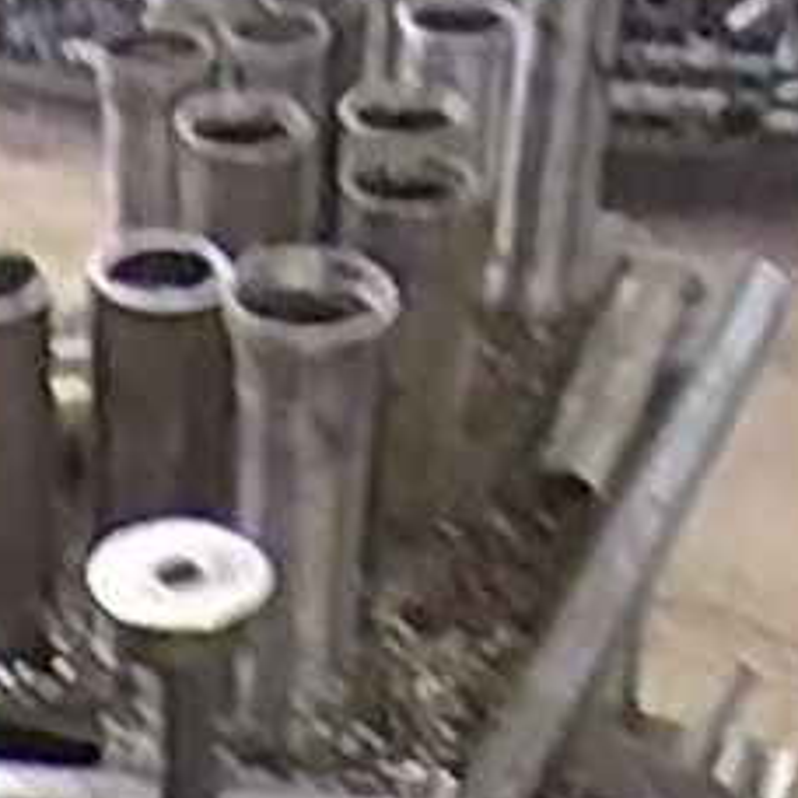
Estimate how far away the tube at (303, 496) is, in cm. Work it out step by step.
Edges: (310, 243), (310, 737)
True span ≈ 18.4 cm
Apparent span = 737 − 243 = 494 px
Focal length ≈ 2350 px
Distance = focal length × true span ÷ apparent span = 2350 × 18.4 ÷ 494 = 87.5 cm
